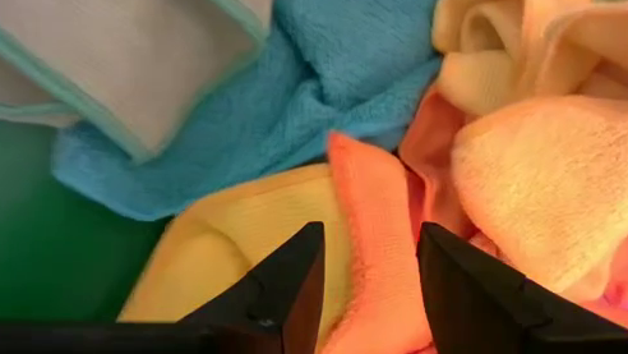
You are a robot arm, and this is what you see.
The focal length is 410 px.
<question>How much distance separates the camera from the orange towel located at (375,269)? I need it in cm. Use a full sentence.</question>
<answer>The camera sees the orange towel located at (375,269) at a depth of 16.2 centimeters.</answer>
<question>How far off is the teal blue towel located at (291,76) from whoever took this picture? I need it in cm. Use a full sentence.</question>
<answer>From the lens, the teal blue towel located at (291,76) is about 17.7 centimeters away.</answer>
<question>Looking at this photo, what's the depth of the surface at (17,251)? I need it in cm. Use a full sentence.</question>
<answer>Measured from the camera, the surface at (17,251) is 15.5 centimeters away.</answer>
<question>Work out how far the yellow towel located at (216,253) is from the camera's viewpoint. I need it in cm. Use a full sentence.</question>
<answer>The yellow towel located at (216,253) lies at roughly 16.2 centimeters from the camera.</answer>
